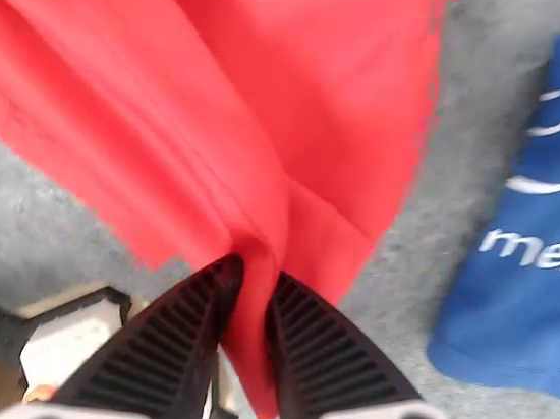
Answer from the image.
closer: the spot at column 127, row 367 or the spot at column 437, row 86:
the spot at column 127, row 367
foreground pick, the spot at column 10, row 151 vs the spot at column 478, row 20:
the spot at column 478, row 20
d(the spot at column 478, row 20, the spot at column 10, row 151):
20.3 cm
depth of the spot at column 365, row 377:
8.9 cm
